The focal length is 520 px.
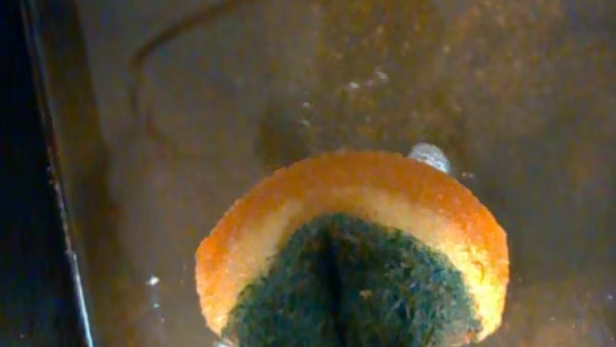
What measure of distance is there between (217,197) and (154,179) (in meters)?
0.018

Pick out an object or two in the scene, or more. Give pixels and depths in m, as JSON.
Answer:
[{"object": "black tray", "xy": [382, 42], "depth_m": 0.129}]

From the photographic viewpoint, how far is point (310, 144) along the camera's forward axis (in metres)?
0.140

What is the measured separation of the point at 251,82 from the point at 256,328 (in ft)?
0.235

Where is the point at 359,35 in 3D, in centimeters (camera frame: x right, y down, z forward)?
(1.3, -3.5, 12.9)

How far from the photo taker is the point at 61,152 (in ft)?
0.492

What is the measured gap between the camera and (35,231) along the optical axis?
5.78 inches

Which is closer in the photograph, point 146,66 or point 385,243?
point 385,243

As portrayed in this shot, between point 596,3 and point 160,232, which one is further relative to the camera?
point 160,232

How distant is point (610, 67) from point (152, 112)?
0.394ft

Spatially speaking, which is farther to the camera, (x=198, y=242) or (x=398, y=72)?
(x=198, y=242)

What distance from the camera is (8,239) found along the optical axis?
138 mm

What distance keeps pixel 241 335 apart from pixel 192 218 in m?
0.071

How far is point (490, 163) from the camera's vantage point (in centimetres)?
13.5

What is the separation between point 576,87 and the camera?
0.411 ft

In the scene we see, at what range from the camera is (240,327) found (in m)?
0.086

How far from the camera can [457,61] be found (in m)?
0.127

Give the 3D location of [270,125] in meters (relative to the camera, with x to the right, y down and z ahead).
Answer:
(-0.010, -0.013, 0.139)
